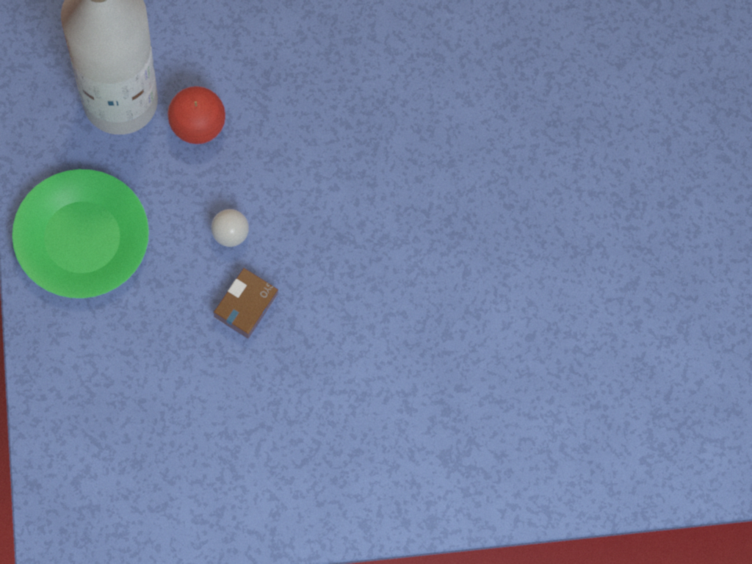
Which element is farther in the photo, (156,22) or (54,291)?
(156,22)

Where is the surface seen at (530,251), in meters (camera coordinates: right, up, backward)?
(0.181, 0.036, -1.869)

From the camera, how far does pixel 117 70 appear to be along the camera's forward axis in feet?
5.528

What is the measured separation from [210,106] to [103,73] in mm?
166

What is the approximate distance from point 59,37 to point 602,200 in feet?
2.200

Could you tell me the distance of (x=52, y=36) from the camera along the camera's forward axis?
1891 millimetres

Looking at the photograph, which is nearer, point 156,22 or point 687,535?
point 156,22

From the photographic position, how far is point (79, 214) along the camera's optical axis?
183.2cm

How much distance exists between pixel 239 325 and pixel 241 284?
1.88 inches

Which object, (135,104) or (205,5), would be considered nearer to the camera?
(135,104)

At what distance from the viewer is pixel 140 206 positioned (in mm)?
1825

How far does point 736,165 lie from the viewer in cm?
191.9

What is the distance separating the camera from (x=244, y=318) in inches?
70.61

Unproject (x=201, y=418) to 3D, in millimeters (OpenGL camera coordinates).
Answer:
(-195, -152, -1786)

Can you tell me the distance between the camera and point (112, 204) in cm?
183.4

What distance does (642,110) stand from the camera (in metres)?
1.928

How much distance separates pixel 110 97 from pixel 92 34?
0.139 meters
